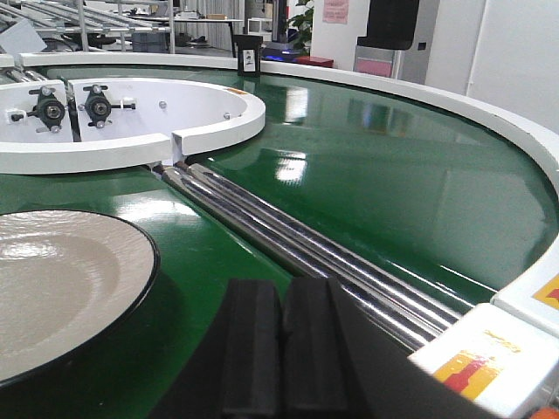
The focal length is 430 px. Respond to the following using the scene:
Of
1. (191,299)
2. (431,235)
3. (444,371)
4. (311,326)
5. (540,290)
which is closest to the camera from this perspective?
(311,326)

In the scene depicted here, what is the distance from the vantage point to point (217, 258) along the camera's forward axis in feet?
1.370

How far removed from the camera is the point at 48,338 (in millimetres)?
294

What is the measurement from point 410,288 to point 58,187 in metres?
0.455

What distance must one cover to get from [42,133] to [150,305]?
0.816 m

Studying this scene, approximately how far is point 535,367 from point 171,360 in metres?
0.222

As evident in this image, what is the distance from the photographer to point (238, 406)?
0.073m

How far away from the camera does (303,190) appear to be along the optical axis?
0.597m

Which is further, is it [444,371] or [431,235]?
[431,235]

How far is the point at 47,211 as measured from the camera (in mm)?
406

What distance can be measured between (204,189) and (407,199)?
273 millimetres

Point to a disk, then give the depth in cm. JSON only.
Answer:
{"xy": [62, 283], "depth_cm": 34.9}

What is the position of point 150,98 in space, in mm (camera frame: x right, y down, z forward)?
(-335, -256, 1128)

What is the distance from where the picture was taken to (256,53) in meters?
1.476

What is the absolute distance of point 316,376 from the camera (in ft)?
0.264

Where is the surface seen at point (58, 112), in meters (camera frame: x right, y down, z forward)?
(-0.515, -0.198, 1.018)

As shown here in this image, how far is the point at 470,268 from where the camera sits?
43.8cm

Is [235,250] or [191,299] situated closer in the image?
[191,299]
